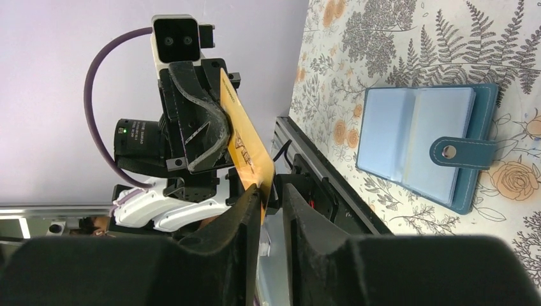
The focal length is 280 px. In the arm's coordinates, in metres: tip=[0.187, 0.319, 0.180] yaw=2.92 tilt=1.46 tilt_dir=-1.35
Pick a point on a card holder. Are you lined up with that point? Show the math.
Card holder: pixel (442, 140)
Going straight down, the gripper lands at: (511, 196)
Error right in the image ≈ -0.006 m
Error up in the image ≈ 0.039 m
Image right, in the arm's axes = (cos(yaw), sin(yaw)) = (cos(2.92), sin(2.92)) = (-0.976, 0.220)
Image up, in the arm's axes = (-sin(yaw), cos(yaw)) = (-0.220, -0.976)
Move = error right * image right + error up * image up = -0.006 * (-0.976, 0.220) + 0.039 * (-0.220, -0.976) = (-0.003, -0.039) m
New position = tip + move = (0.187, 0.319) + (-0.003, -0.039) = (0.184, 0.280) m
Length of the move = sqrt((-0.003)^2 + (-0.039)^2) = 0.039 m
Lined up (within 0.02 m)? 0.039 >= 0.02, so no
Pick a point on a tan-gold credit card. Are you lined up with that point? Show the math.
Tan-gold credit card: pixel (252, 160)
Going straight down, the gripper lands at: (511, 196)
Error right in the image ≈ -0.001 m
Error up in the image ≈ 0.016 m
Image right, in the arm's axes = (cos(yaw), sin(yaw)) = (cos(2.92), sin(2.92)) = (-0.976, 0.220)
Image up, in the arm's axes = (-sin(yaw), cos(yaw)) = (-0.220, -0.976)
Move = error right * image right + error up * image up = -0.001 * (-0.976, 0.220) + 0.016 * (-0.220, -0.976) = (-0.003, -0.016) m
New position = tip + move = (0.187, 0.319) + (-0.003, -0.016) = (0.184, 0.303) m
Length of the move = sqrt((-0.003)^2 + (-0.016)^2) = 0.016 m
Lined up (within 0.02 m)? 0.016 < 0.02, so yes
